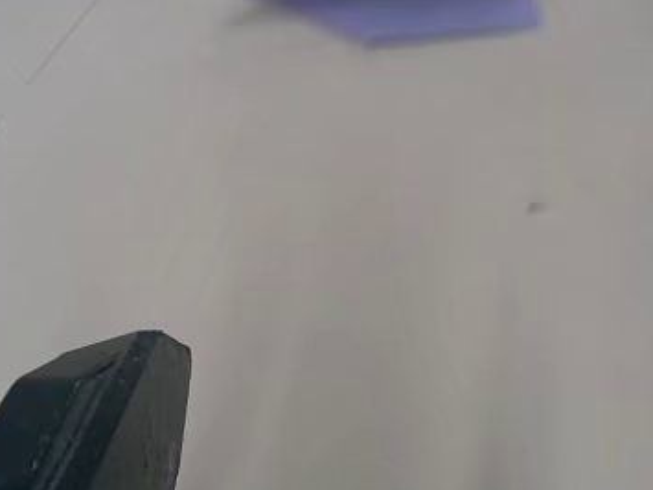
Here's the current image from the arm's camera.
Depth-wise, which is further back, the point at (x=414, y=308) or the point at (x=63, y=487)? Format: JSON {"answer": "point at (x=414, y=308)"}
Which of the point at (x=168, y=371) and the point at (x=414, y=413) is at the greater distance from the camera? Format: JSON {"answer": "point at (x=414, y=413)"}
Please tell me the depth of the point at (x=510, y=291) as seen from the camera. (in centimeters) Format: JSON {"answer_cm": 24.0}
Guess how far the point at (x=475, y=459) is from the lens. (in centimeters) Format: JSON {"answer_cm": 20.1}
